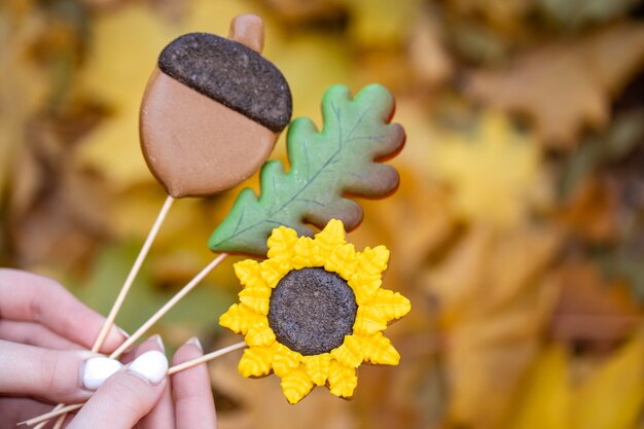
straight-line distance the wooden stick seen at <169, 372> to the gingerbread cookie seen at <212, 111> ... 8.2 centimeters
the green leaf cookie seen at <320, 173> distance from viewpoint ... 36.2 centimeters
point <261, 158> distance to camera ... 36.9 centimeters
the wooden stick seen at <169, 372> range from camera ... 35.4 centimeters
the gingerbread cookie seen at <212, 111> camera distance ... 36.4 centimeters
point-to-point distance point <237, 173>–the green leaf cookie seen at <320, 173> ... 2.7 centimeters
